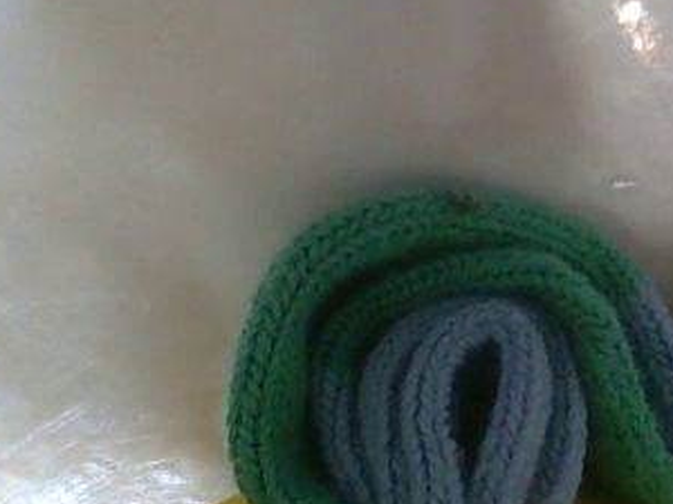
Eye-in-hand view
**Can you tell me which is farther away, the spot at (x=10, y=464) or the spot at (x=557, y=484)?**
spot at (x=10, y=464)

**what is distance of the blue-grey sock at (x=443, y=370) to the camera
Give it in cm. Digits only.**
7.4

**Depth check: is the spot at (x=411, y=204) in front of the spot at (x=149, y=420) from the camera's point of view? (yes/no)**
Yes

